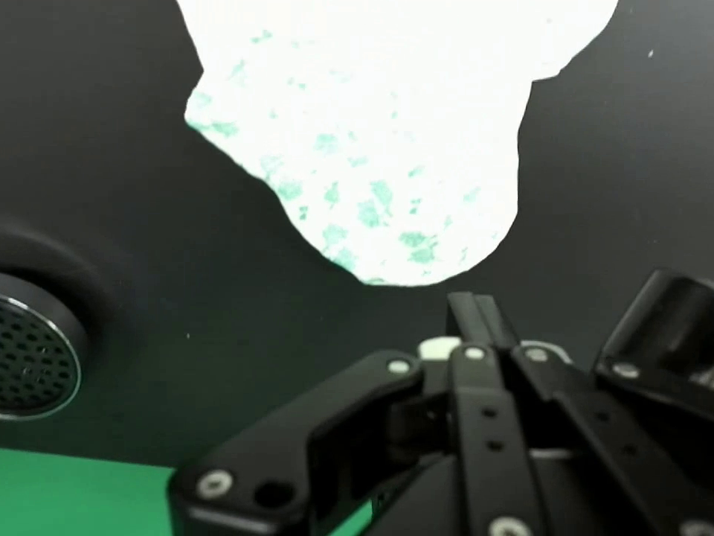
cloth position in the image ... x=375, y=149
